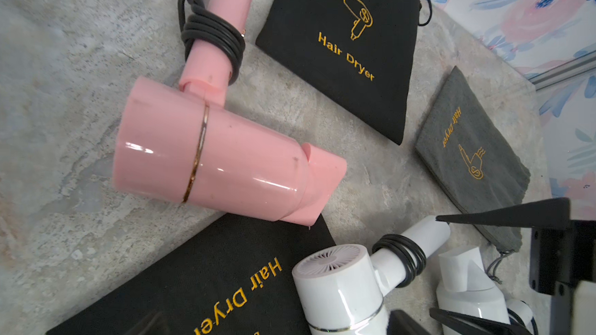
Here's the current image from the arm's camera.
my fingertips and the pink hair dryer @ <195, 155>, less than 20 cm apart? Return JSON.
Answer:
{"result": true}
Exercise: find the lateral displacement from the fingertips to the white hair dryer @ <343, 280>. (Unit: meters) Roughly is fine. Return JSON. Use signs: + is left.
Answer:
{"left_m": -0.05}
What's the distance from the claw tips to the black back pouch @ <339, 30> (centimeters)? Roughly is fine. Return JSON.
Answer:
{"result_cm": 31}
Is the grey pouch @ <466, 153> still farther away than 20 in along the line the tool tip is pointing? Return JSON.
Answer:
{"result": false}
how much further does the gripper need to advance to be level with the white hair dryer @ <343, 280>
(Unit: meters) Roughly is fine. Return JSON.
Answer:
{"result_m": 0.07}
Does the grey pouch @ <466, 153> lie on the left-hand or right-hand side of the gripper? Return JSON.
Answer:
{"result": "right"}
